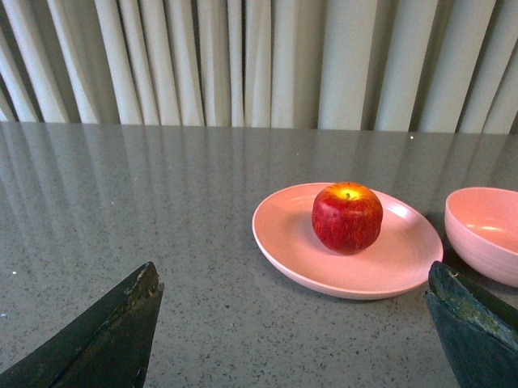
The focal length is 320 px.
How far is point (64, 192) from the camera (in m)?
0.45
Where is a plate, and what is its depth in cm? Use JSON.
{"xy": [392, 267], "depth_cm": 32.0}
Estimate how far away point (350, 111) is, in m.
0.70
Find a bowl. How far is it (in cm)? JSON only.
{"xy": [481, 214], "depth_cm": 37.0}
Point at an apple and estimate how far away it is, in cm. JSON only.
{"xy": [348, 210], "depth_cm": 30.3}
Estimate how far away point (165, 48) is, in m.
0.64
